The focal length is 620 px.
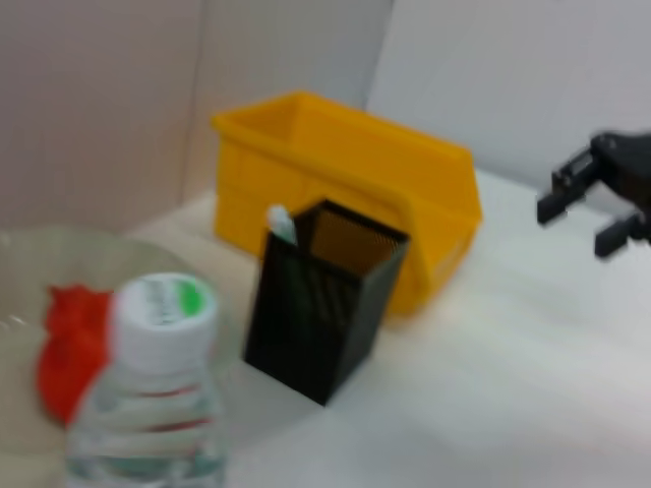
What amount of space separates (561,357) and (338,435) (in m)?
0.222

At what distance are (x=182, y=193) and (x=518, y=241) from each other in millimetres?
362

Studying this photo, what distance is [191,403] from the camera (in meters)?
0.205

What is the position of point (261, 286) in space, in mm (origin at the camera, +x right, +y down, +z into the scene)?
(-36, 26, 398)

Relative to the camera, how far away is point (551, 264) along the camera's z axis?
0.647 metres

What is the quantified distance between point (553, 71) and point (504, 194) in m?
0.171

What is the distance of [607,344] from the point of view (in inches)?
21.21

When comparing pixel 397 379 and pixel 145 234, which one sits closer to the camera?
pixel 397 379

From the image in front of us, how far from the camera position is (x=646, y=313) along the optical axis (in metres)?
0.596

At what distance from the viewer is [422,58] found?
2.837ft

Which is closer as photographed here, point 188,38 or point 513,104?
point 188,38

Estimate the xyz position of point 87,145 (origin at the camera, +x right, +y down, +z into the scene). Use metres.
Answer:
(-0.173, -0.076, 0.470)

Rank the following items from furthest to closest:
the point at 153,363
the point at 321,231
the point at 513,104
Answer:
the point at 513,104, the point at 321,231, the point at 153,363

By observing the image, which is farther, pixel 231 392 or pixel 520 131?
pixel 520 131

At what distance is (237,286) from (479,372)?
0.203 m

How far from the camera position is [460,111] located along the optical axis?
871mm

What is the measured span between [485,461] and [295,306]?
0.513 feet

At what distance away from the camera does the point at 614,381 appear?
494 mm

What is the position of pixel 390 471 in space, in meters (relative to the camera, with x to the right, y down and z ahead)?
(0.043, 0.136, 0.376)

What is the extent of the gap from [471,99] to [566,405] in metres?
0.513

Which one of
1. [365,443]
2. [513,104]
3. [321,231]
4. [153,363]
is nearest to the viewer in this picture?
[153,363]

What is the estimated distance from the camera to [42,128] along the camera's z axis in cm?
42.6

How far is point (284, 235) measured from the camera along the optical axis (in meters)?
0.389
